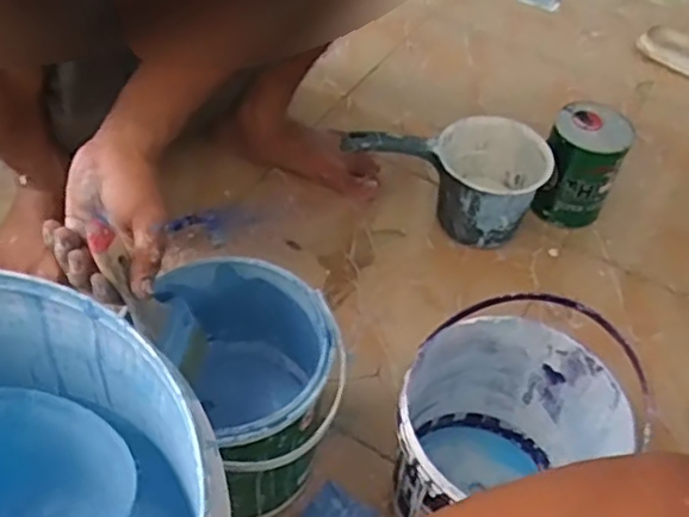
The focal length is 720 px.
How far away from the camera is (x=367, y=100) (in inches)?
47.04

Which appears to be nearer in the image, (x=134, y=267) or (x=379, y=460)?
(x=134, y=267)

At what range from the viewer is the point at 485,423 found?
2.485 ft

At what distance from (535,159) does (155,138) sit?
0.511 metres

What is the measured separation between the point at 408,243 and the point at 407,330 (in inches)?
5.43

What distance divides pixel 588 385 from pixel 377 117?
0.648m

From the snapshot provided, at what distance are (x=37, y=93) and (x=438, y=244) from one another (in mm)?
503

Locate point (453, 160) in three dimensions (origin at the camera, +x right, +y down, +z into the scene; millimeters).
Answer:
(143, -129, 949)

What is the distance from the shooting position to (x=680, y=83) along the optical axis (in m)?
1.222

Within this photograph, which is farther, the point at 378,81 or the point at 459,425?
the point at 378,81

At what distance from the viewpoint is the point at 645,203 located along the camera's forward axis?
110.1cm

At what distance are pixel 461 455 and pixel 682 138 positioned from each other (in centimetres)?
67.5

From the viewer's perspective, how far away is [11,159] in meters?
0.796

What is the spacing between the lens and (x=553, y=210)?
980 mm

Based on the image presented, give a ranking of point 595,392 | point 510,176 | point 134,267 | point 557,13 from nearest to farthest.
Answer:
point 134,267, point 595,392, point 510,176, point 557,13

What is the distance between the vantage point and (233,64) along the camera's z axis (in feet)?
2.317

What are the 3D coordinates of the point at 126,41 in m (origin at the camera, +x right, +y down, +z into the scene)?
(-0.214, -0.214, 0.709)

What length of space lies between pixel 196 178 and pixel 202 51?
335mm

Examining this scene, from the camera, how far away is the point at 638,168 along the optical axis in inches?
44.15

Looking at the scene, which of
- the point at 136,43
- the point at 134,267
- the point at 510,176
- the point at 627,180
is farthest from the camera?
the point at 627,180

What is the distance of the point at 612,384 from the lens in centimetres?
60.8

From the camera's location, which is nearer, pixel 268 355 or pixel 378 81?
pixel 268 355

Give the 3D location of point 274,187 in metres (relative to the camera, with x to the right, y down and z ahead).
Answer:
(-0.097, -0.099, 1.008)
